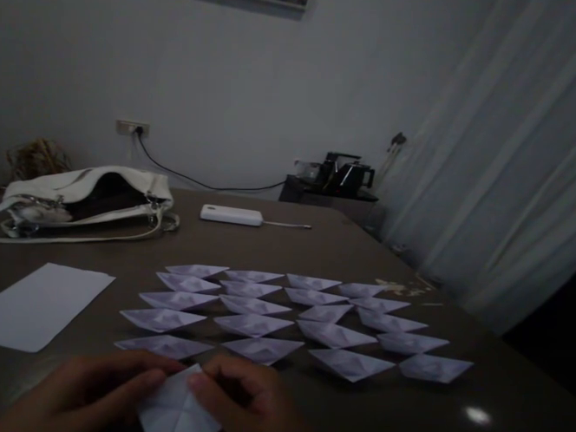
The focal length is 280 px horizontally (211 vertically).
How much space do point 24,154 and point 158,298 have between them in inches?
50.47

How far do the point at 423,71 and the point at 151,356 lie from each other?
1.84 metres

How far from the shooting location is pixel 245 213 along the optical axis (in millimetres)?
664

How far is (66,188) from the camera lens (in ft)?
1.53

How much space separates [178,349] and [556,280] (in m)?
1.11

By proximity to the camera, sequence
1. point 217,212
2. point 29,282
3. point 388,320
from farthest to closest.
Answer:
point 217,212 > point 388,320 > point 29,282

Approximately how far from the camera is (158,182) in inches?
22.38

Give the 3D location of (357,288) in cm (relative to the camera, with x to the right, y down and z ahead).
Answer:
(10.4, 15.3, 46.2)

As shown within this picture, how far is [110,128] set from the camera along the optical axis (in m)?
1.18

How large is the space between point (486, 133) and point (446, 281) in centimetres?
77.3

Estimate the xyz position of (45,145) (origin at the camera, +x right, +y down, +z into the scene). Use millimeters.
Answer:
(-1021, -405, 1009)

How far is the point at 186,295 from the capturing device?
0.33 m

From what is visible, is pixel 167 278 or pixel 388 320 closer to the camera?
pixel 167 278

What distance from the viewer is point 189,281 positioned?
35.7cm

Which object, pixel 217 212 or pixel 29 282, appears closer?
pixel 29 282

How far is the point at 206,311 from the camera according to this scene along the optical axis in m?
0.33

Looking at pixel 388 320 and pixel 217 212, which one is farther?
pixel 217 212

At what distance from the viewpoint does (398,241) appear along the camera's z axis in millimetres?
1540

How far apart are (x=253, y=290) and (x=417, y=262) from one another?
1.18m

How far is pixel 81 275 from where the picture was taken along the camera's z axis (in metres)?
0.32

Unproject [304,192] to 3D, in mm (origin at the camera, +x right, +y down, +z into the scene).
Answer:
(64, -144, 1345)

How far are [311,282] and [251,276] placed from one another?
9.5cm

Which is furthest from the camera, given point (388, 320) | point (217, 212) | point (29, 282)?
point (217, 212)
